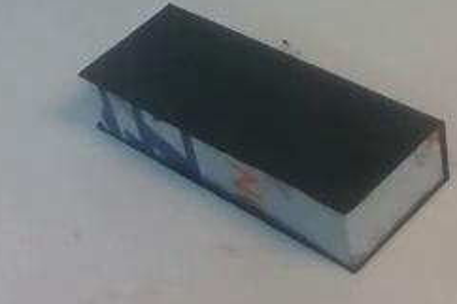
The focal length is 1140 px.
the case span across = 0.074 m
